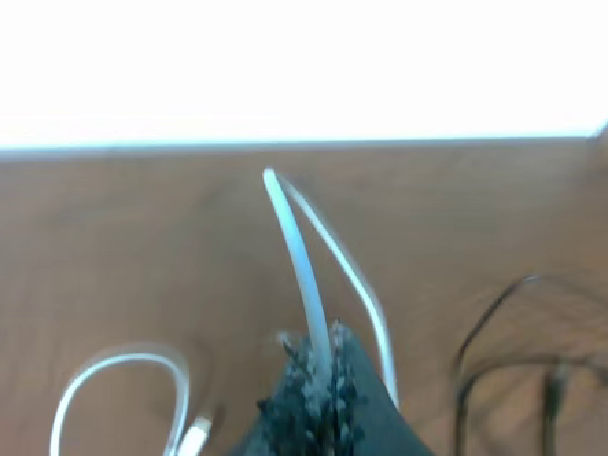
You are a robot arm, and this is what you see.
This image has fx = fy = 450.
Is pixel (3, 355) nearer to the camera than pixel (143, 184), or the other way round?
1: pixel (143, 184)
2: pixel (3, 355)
2
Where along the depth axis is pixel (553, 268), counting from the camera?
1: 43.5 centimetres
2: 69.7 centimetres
1
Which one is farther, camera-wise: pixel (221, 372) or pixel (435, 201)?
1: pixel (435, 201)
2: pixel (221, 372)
1
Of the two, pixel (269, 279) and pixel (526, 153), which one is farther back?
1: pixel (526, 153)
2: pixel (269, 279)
1
